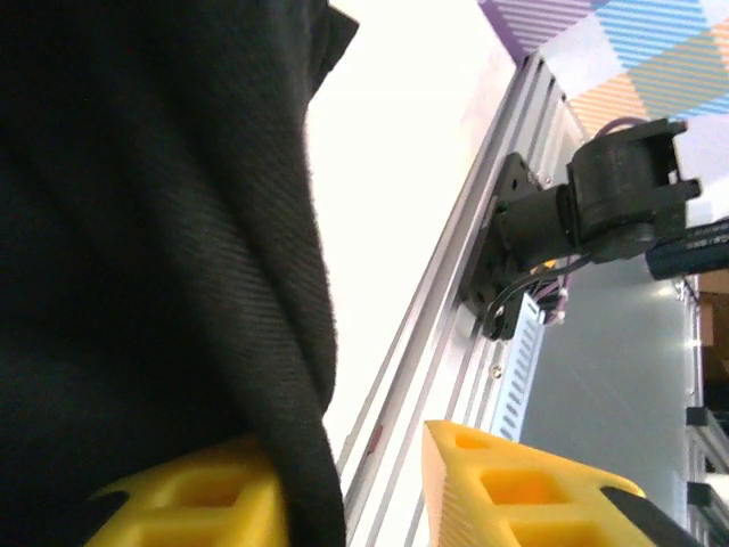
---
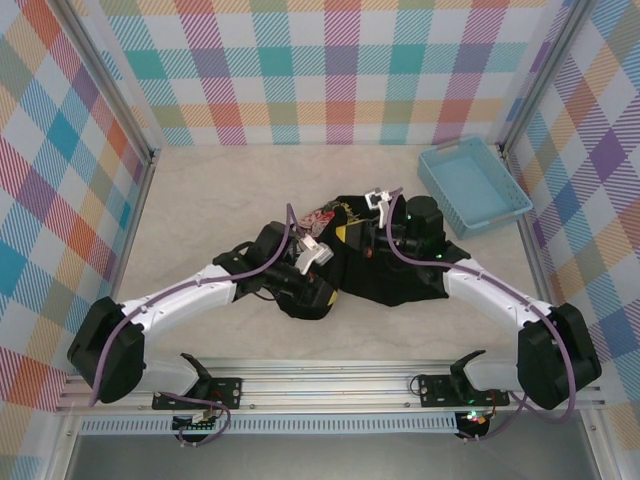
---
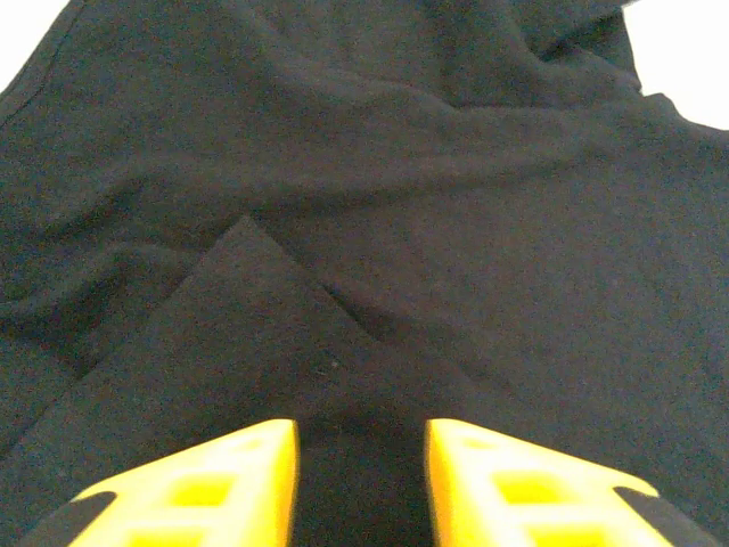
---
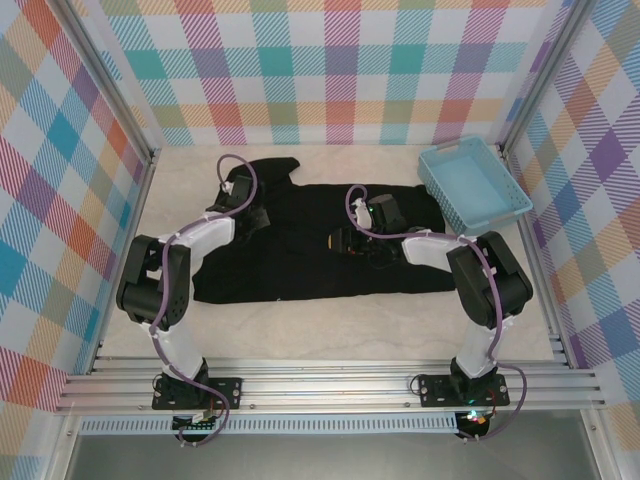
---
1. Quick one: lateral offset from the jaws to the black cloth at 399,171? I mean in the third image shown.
About 0.6 inches to the right.
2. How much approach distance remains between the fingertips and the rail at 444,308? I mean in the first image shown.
About 9.1 inches.
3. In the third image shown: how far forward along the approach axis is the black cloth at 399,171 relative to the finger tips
Around 4.2 inches forward.
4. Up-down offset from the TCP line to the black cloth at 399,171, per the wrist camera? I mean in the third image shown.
Target offset 1.3 inches up.
